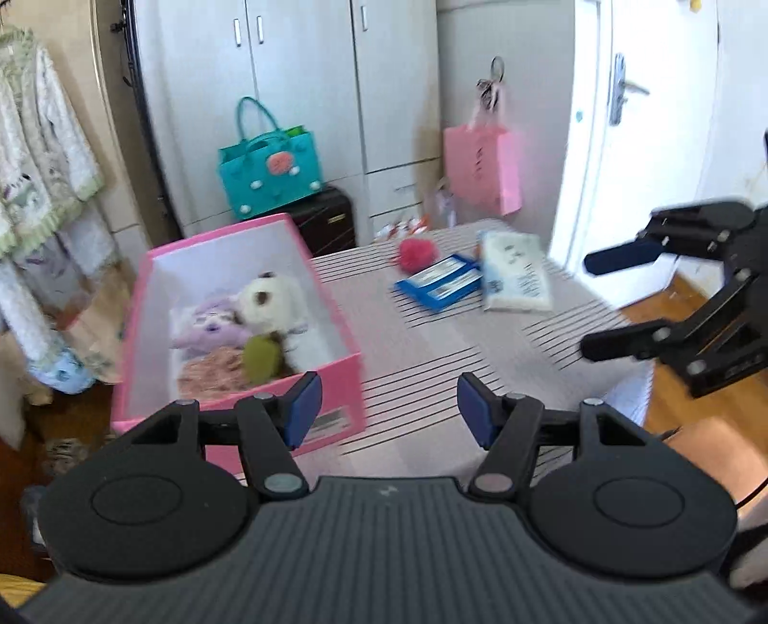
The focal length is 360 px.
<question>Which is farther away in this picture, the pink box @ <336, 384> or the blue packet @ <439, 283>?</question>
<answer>the blue packet</answer>
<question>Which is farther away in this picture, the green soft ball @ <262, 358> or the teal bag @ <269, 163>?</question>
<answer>the teal bag</answer>
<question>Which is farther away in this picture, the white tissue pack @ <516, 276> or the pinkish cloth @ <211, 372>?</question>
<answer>the white tissue pack</answer>
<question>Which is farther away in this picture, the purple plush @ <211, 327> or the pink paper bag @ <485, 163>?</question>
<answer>the pink paper bag</answer>
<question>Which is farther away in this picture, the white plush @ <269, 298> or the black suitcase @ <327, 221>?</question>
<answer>the black suitcase</answer>
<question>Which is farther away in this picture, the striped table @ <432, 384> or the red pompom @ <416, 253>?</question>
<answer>the red pompom</answer>
